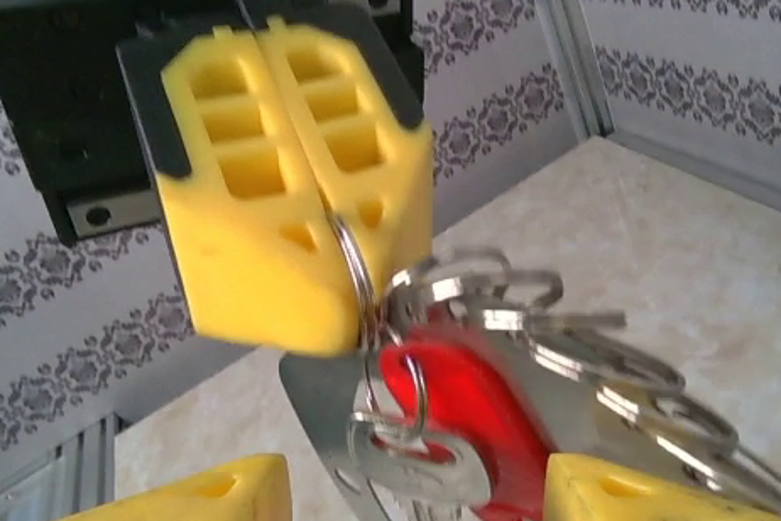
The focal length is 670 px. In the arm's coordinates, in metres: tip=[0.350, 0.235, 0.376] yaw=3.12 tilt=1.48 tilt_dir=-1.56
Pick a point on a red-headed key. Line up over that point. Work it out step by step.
Red-headed key: pixel (457, 416)
Spot straight below the gripper: below the image
Error right in the image ≈ 0.005 m
Error up in the image ≈ 0.014 m
Image right, in the arm's axes = (cos(yaw), sin(yaw)) = (cos(3.12), sin(3.12)) = (-1.000, 0.022)
Image up, in the arm's axes = (-sin(yaw), cos(yaw)) = (-0.022, -1.000)
Move = error right × image right + error up × image up = 0.005 × (-1.000, 0.022) + 0.014 × (-0.022, -1.000) = (-0.005, -0.014) m
Target = tip + move = (0.350, 0.235) + (-0.005, -0.014) = (0.345, 0.221) m
Length of the move = √((-0.005)² + (-0.014)²) = 0.015 m
Lined up to begin with (within 0.02 m)? 0.015 < 0.02, so yes
